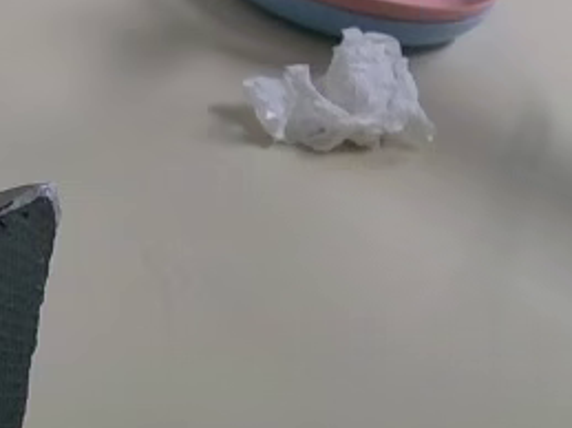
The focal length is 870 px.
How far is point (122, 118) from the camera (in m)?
0.375
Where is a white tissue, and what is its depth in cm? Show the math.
Pixel: (363, 102)
Edge pixels: (268, 133), (412, 76)
Size in pixels = √((412 − 268)² + (133 − 76)²) = 155 px
True size ≈ 7.2 cm
Distance from the camera = focal length × true size ÷ size in pixels = 870 × 7.2 ÷ 155 = 40.4 cm
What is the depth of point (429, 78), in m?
0.479
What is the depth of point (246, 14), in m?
0.496
